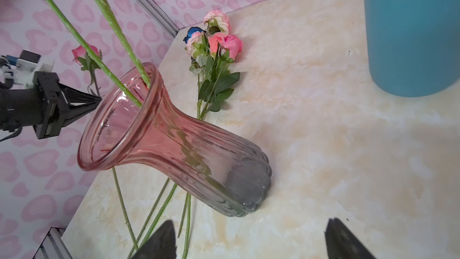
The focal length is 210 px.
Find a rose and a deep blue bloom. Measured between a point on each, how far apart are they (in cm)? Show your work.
Rose: pixel (215, 19), depth ≈ 53.5 cm
Deep blue bloom: pixel (194, 29), depth ≈ 57.8 cm
Difference in the image plane ≈ 6.5 cm
Depth difference = 57.8 − 53.5 = 4.3 cm
Straight-line distance = √(difference in the image plane² + depth difference²) = √(6.5² + 4.3²) = 7.8 cm
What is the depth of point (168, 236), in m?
0.083
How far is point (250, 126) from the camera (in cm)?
38.3
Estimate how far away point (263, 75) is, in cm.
42.9
